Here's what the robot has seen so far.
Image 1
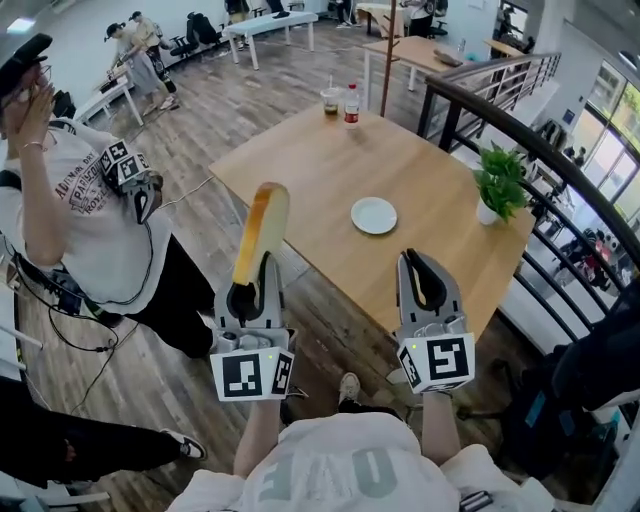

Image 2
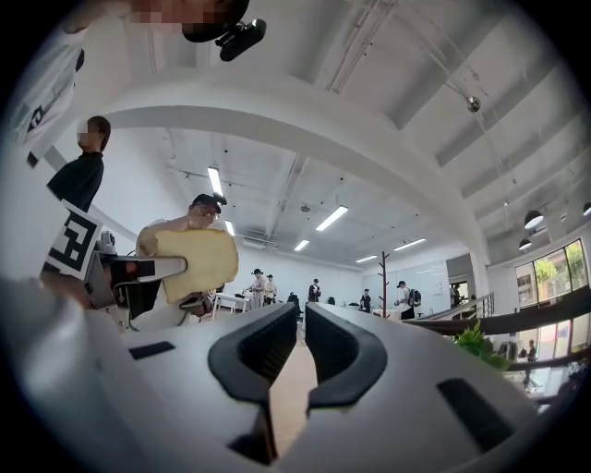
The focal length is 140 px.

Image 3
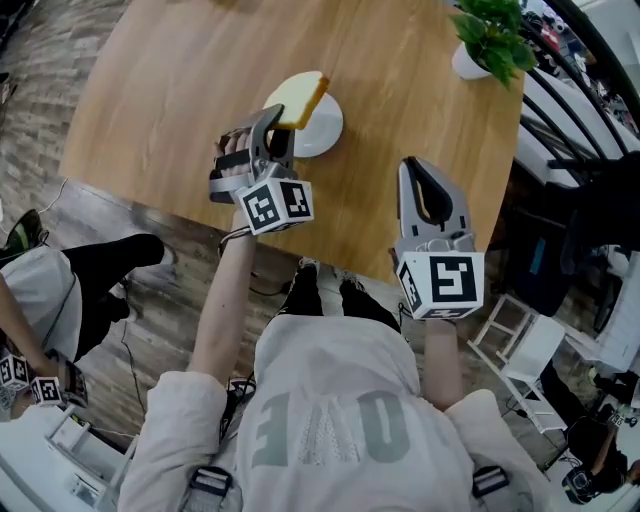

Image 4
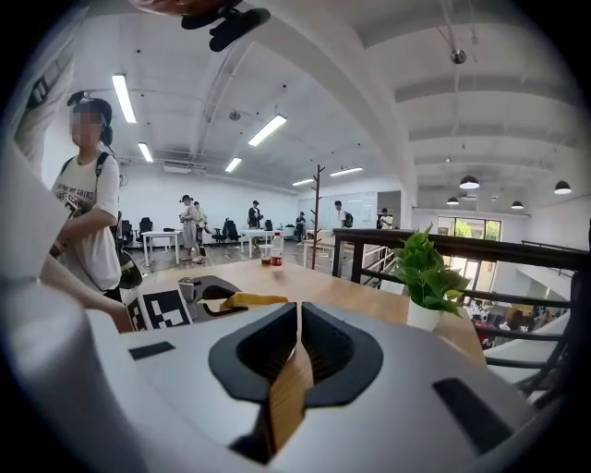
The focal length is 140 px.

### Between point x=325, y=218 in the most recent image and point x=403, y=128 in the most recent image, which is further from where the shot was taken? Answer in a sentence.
For point x=403, y=128 in the most recent image versus point x=325, y=218 in the most recent image, the deeper object is point x=325, y=218 in the most recent image.

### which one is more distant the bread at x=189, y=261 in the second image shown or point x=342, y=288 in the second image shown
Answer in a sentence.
Of the bread at x=189, y=261 in the second image shown and point x=342, y=288 in the second image shown, the one sitting further away is point x=342, y=288 in the second image shown.

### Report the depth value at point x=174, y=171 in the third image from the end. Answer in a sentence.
Point x=174, y=171 in the third image from the end is at a depth of 2.6 metres.

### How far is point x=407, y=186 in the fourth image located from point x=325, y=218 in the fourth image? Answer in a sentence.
The estimated distance from point x=325, y=218 in the fourth image to point x=407, y=186 in the fourth image is 3.7 metres.

